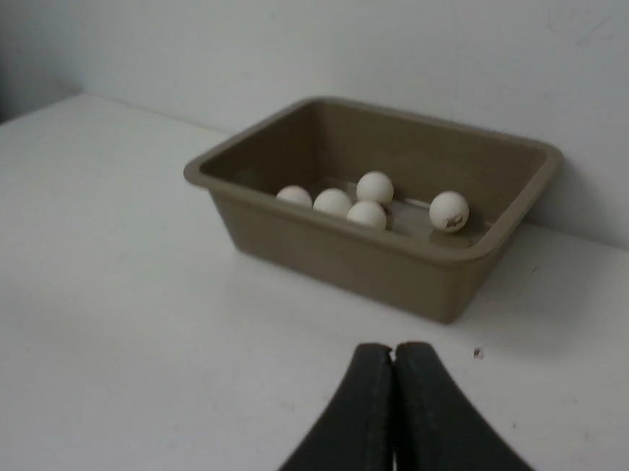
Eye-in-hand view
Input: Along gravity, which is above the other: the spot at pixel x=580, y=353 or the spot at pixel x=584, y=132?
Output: spot at pixel x=584, y=132
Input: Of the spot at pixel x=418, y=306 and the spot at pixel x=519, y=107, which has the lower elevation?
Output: spot at pixel x=418, y=306
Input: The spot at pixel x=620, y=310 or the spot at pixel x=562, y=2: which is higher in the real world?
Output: spot at pixel x=562, y=2
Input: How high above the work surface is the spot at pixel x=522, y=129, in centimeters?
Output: 10.1
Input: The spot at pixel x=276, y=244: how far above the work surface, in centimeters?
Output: 2.9
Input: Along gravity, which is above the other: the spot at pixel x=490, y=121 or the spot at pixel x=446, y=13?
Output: spot at pixel x=446, y=13
